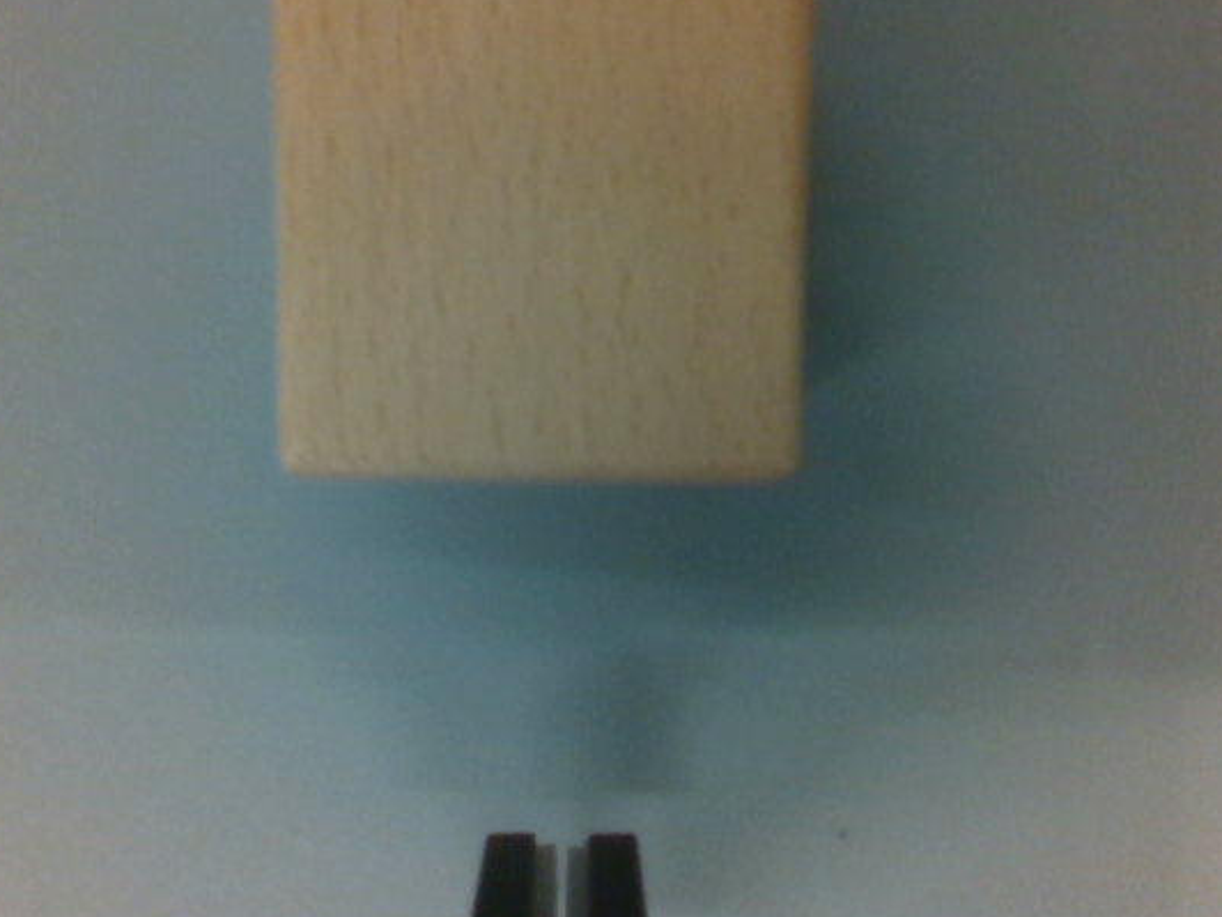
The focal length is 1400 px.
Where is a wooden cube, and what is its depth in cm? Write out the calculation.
Pixel: (543, 139)
Edge pixels: (279, 210), (802, 210)
Span in the image = 802 - 279 = 523 px
Real span ≈ 4.3 cm
Distance = focal length * real span / span in the image = 1400 * 4.3 / 523 = 11.5 cm
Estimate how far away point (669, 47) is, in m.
0.113
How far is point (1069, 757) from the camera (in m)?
0.166
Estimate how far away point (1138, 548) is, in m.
0.163
